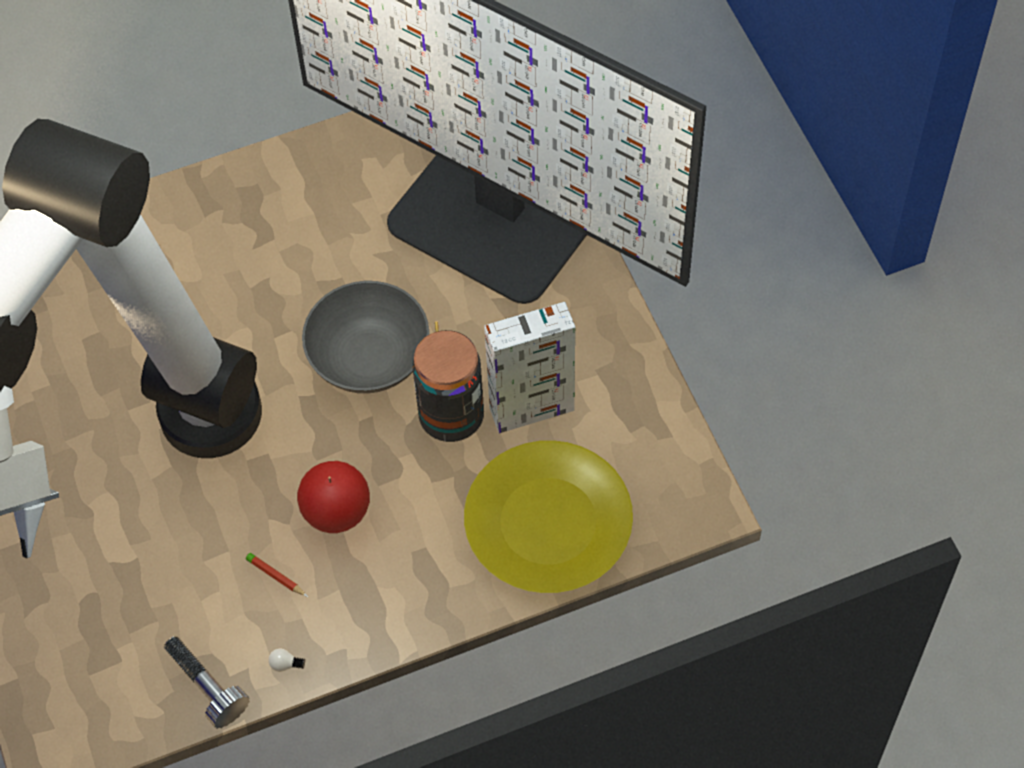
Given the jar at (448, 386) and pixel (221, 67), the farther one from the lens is pixel (221, 67).
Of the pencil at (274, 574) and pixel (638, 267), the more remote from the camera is pixel (638, 267).
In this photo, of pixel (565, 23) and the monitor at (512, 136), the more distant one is pixel (565, 23).
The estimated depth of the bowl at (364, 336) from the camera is 2.47 metres.
